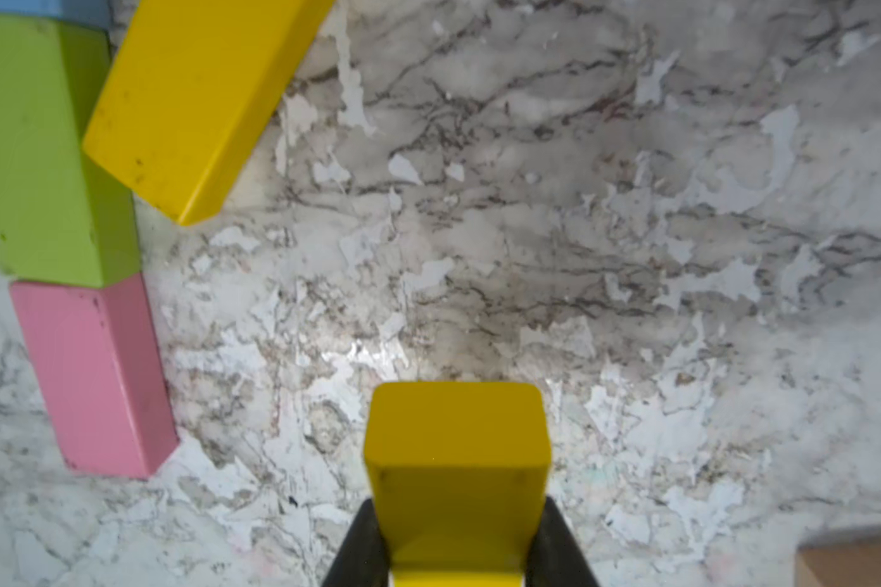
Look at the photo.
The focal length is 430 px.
- the pink block at <90, 337> real-world length: 59 millimetres
- closest between the pink block at <90, 337> and the green block at <27, 68>: the green block
- est. distance the pink block at <90, 337> to the green block at <27, 68>: 64 millimetres
